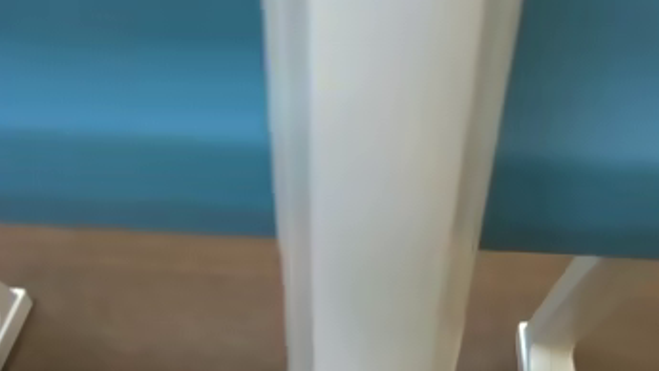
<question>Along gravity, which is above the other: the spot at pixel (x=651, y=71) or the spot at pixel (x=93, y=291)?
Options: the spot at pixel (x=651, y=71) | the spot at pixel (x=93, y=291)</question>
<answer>the spot at pixel (x=651, y=71)</answer>
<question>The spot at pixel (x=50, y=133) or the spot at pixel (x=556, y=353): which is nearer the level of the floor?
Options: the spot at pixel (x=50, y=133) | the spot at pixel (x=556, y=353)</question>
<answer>the spot at pixel (x=556, y=353)</answer>
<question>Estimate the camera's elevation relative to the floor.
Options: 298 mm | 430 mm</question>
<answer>298 mm</answer>
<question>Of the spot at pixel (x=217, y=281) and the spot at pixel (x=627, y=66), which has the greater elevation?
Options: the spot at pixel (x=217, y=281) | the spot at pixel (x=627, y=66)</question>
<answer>the spot at pixel (x=627, y=66)</answer>
